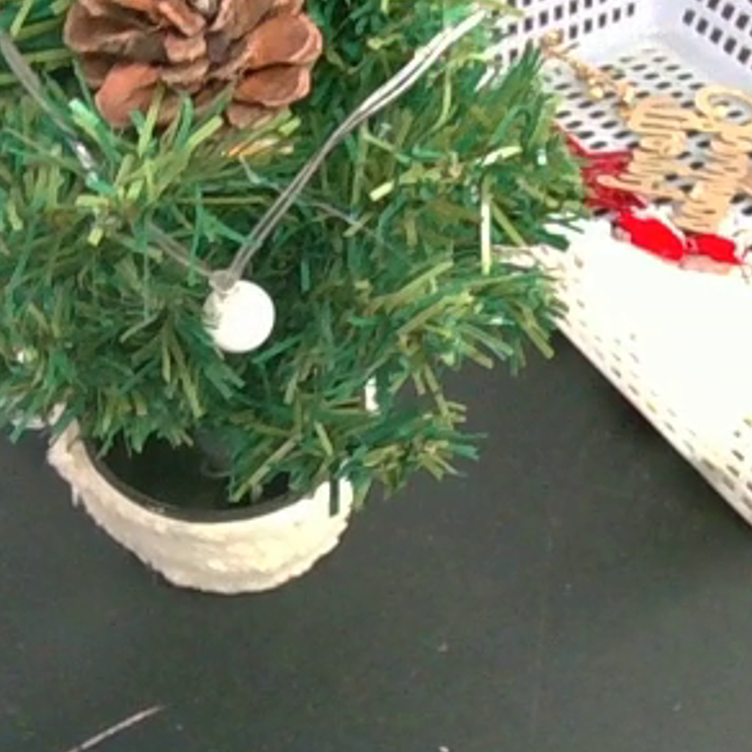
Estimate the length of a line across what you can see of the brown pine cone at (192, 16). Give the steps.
True size ≈ 4.2 cm
Opposite edges: (67, 19), (304, 14)
Size in pixels = √((304 - 67)² + (19 - 14)²) = 237 px
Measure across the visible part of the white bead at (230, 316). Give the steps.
True size ≈ 1.5 cm
Opposite edges: (204, 316), (274, 316)
Size in pixels = 274 - 204 = 70 px
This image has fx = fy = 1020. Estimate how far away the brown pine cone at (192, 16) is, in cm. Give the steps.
Depth = focal length × true size / size in pixels = 1020 × 4.2 / 237 = 18.1 cm
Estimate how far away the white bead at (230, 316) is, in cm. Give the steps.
Depth = focal length × true size / size in pixels = 1020 × 1.5 / 70 = 21.9 cm
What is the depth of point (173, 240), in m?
0.194
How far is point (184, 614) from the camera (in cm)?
36.8
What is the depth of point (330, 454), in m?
0.228
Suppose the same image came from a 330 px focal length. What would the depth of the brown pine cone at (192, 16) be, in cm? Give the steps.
Depth = focal length × true size / size in pixels = 330 × 4.2 / 237 = 5.8 cm
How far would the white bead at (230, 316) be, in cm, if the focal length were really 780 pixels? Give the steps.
Depth = focal length × true size / size in pixels = 780 × 1.5 / 70 = 16.7 cm
